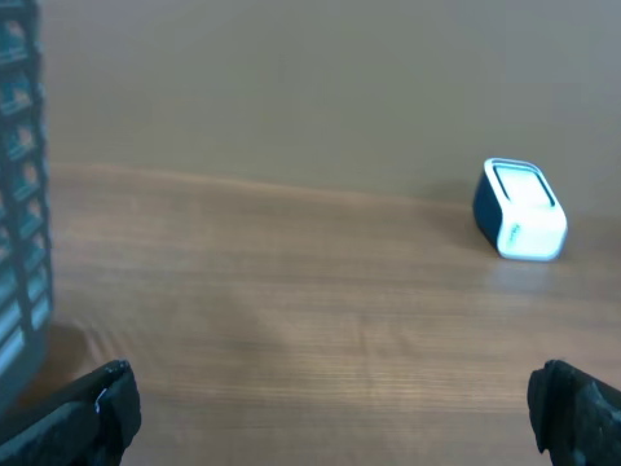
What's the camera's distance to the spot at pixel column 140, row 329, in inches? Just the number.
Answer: 13.6
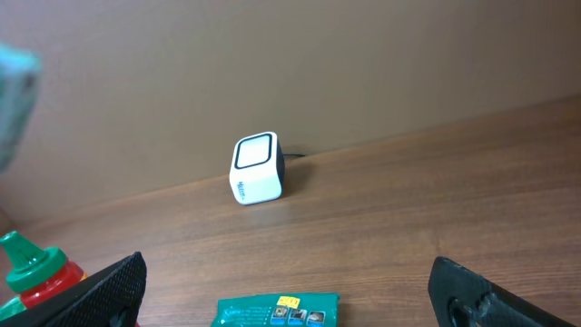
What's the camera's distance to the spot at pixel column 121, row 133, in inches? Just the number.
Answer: 26.8
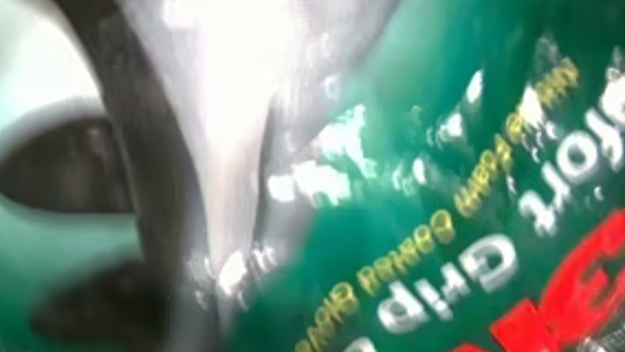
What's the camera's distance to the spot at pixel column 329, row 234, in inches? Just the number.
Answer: 4.4
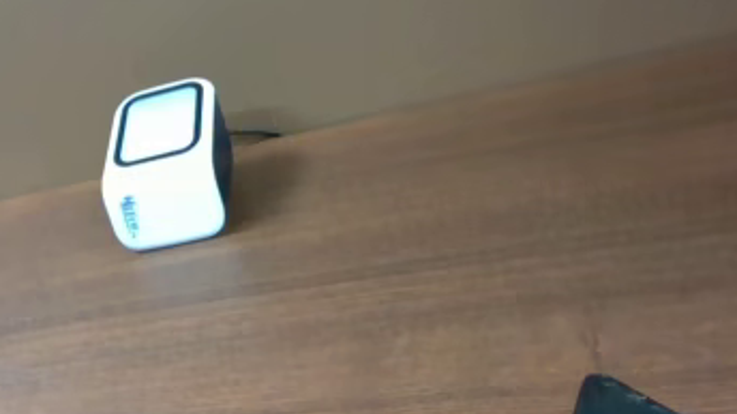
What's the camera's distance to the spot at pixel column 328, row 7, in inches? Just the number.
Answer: 22.6
